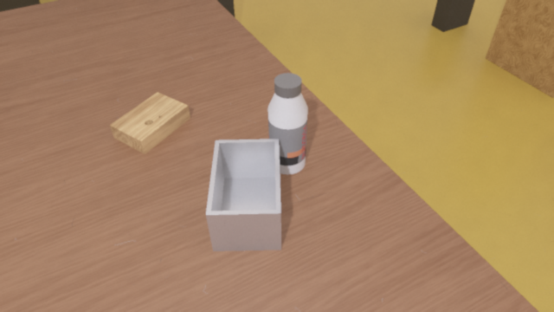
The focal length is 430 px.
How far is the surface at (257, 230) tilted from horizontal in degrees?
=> 90 deg
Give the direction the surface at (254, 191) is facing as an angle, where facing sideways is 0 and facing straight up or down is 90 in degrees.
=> 90 deg
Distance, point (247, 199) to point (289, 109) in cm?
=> 11.7 cm
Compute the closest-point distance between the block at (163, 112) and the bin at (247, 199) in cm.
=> 11.0 cm
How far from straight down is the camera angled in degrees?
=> 46 deg
